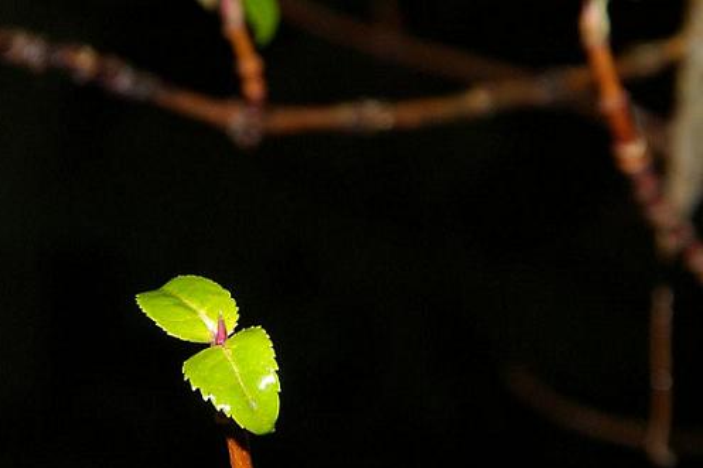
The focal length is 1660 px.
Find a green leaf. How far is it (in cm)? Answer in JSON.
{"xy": [239, 379], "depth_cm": 35.4}
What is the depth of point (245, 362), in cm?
35.9
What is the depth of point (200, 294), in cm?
37.9
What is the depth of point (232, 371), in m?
0.356
